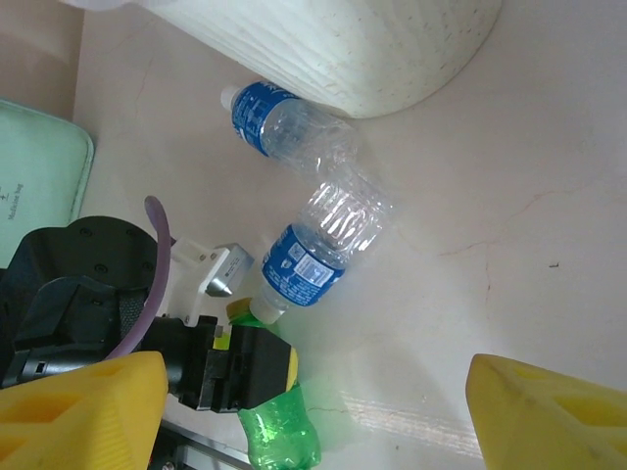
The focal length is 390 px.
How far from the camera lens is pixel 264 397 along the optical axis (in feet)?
0.933

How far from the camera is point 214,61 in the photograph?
0.480 meters

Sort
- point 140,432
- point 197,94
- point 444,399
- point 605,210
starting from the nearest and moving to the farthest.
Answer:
point 140,432 → point 605,210 → point 444,399 → point 197,94

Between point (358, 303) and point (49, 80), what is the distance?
70.4 cm

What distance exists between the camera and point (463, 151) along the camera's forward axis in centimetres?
31.3

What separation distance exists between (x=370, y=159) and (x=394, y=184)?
1.35 inches

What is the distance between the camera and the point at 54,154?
0.550 meters

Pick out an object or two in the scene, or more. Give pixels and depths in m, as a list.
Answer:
- green bottle (279, 435): 0.325 m

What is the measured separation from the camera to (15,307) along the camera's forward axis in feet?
0.650

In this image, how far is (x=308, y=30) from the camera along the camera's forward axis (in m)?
0.215

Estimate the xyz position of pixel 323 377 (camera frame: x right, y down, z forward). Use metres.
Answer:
(0.011, 0.133, 0.359)

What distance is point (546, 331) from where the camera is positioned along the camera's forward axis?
272mm

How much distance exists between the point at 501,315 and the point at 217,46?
27.5cm

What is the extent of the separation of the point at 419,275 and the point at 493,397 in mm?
245

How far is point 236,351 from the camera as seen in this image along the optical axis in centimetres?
28.3

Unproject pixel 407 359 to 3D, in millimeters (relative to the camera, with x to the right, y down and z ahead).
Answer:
(80, 104, 321)

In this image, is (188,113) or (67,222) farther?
(67,222)

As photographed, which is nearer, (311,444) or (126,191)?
(311,444)
